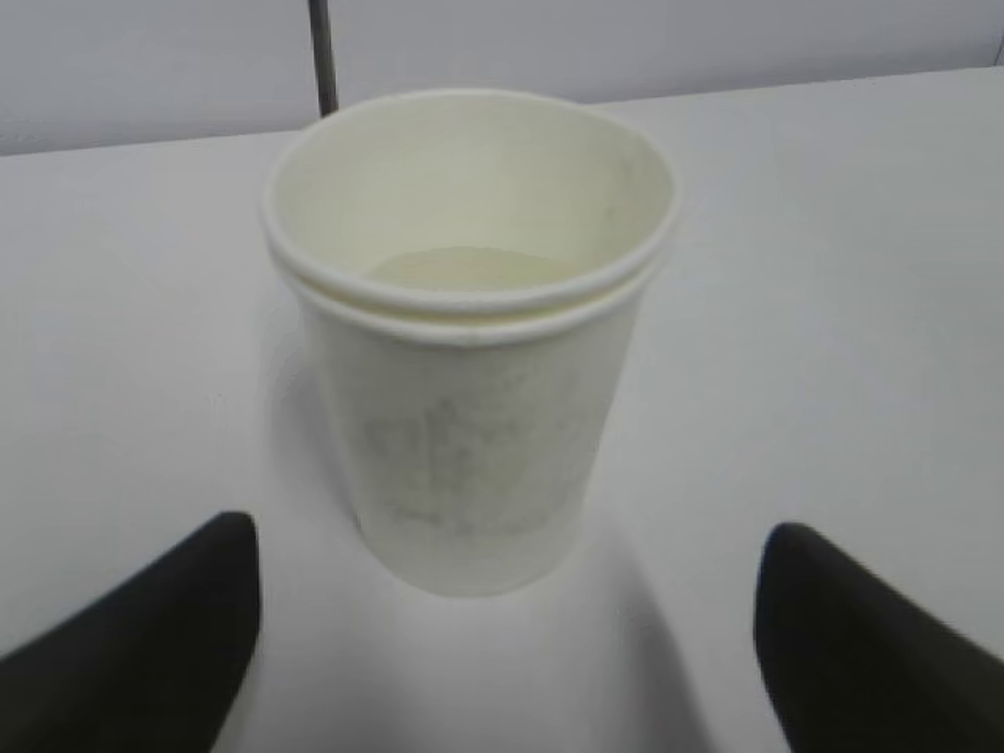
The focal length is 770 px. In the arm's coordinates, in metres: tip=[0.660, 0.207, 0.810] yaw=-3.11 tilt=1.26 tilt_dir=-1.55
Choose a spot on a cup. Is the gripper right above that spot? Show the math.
Cup: at (469, 361)
Going straight down, the gripper lands at: (508, 684)
Gap right in the picture ~ -0.008 m
Gap up in the picture ~ 0.008 m
Picture right, in the arm's axes = (cos(yaw), sin(yaw)) = (cos(-3.11), sin(-3.11)) = (-1.000, -0.032)
Picture up, in the arm's axes = (-sin(yaw), cos(yaw)) = (0.032, -1.000)
Move = gap right * picture right + gap up * picture up = -0.008 * (-1.000, -0.032) + 0.008 * (0.032, -1.000) = (0.008, -0.008) m
Target = tip + move = (0.660, 0.207) + (0.008, -0.008) = (0.668, 0.199) m
Distance to move = sqrt(0.008**2 + (-0.008)**2) = 0.011 m
Lined up (within 0.02 m)? 0.011 < 0.02, so yes
